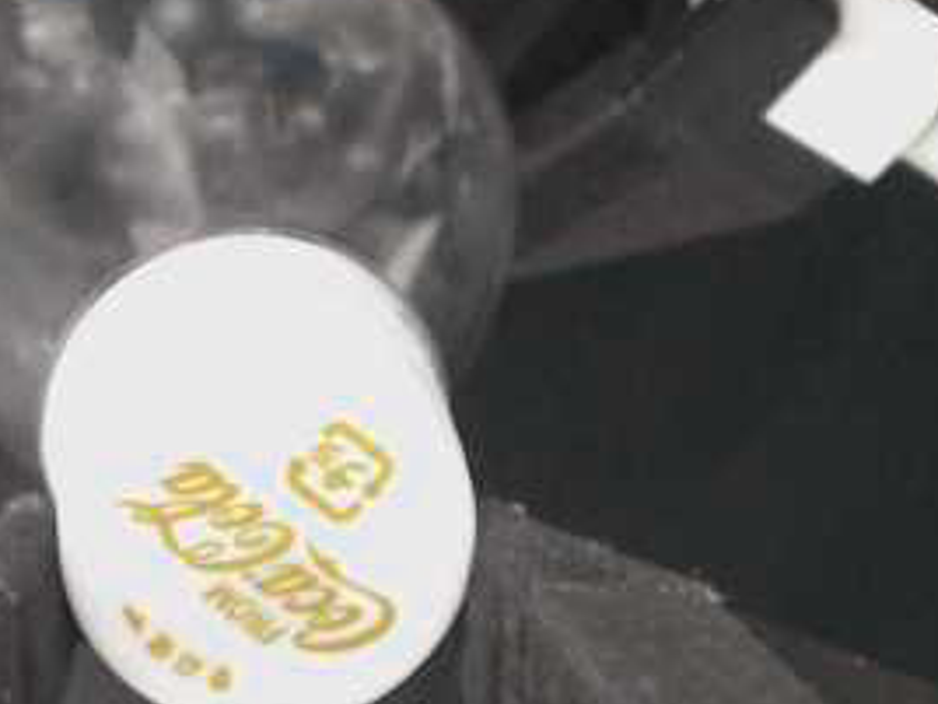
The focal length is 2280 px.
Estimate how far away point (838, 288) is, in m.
0.365
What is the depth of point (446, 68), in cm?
21.9
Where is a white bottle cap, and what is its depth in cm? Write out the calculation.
Location: (253, 485)
Edges: (59, 532), (456, 433)
Span in the image = √((456 - 59)² + (532 - 433)²) = 409 px
Actual span ≈ 2.8 cm
Depth = focal length × actual span / span in the image = 2280 × 2.8 / 409 = 15.6 cm
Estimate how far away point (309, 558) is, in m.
0.154
